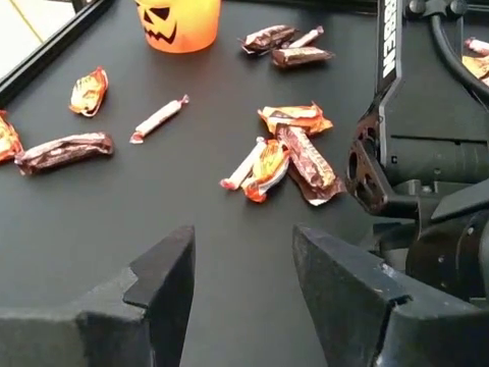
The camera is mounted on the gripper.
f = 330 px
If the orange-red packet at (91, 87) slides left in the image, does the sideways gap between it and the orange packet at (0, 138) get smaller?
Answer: Yes
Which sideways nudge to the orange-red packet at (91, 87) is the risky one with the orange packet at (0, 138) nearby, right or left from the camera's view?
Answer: Left
